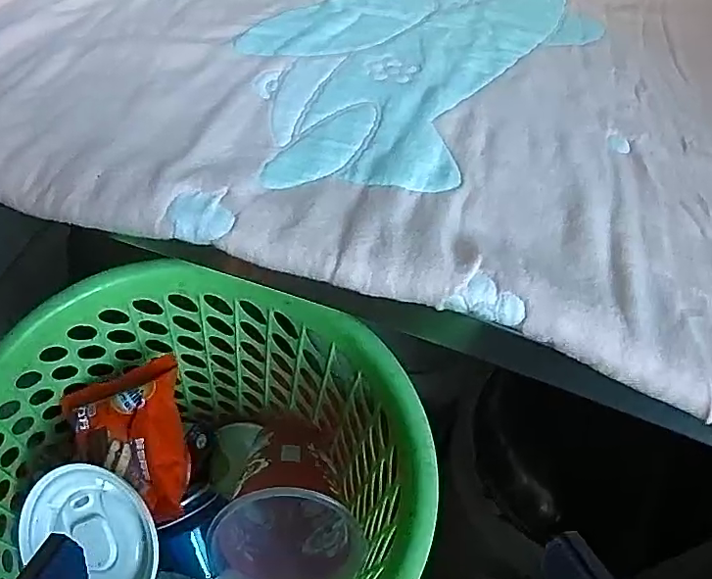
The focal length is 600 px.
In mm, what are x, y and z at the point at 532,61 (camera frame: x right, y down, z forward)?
(145, -190, 458)

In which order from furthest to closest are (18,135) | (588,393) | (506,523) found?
(506,523), (18,135), (588,393)

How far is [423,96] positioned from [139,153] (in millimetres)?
191

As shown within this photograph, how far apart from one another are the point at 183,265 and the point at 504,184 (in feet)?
0.65

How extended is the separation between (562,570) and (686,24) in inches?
24.49

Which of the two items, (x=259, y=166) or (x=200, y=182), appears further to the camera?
(x=259, y=166)

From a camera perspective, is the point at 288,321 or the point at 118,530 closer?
the point at 118,530

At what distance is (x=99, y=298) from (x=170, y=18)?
0.807 feet

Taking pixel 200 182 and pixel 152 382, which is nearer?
pixel 200 182

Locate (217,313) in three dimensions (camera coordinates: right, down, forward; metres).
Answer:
(-0.089, 0.014, 0.383)

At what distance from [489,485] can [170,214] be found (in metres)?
0.50

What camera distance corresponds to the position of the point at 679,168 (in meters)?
0.40

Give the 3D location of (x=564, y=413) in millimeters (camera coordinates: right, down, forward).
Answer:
(255, 144, 692)

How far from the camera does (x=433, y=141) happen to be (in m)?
0.36

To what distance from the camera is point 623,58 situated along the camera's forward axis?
499mm

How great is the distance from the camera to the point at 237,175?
0.31m

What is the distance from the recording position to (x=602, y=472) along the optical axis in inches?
25.69

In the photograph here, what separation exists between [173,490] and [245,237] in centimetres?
15.9

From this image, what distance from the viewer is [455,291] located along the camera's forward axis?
269 millimetres

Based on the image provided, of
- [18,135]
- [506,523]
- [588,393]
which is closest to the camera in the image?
[588,393]

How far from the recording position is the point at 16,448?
32.4cm

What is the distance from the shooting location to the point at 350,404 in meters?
0.37

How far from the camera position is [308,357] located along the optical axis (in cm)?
38.2
